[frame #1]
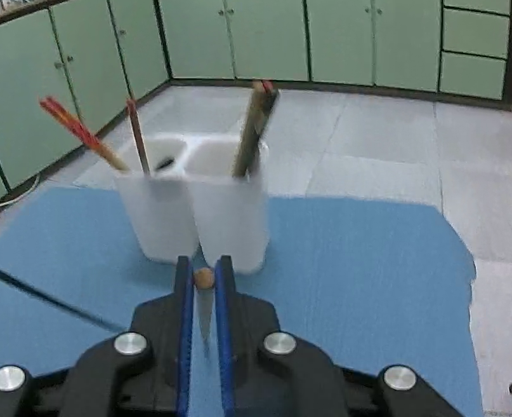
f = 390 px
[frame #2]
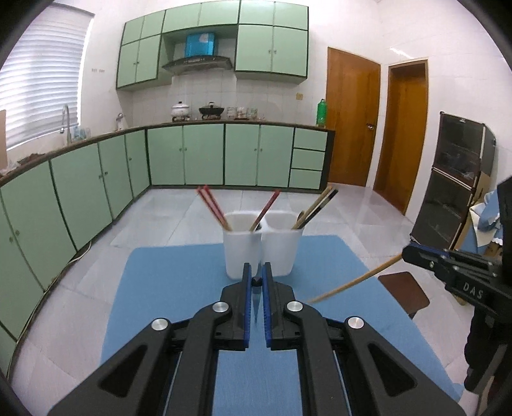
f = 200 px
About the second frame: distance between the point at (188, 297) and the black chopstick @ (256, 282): 0.3 m
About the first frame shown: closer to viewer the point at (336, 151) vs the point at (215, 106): The point at (336, 151)
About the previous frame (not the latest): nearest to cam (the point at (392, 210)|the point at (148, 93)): The point at (392, 210)
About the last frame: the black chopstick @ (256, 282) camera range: 0.1 m
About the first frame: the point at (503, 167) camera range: 1.4 m
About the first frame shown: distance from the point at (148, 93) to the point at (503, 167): 1.9 m
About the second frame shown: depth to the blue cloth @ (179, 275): 0.4 m
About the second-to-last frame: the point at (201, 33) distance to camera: 2.1 m
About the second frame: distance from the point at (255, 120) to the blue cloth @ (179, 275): 2.0 m
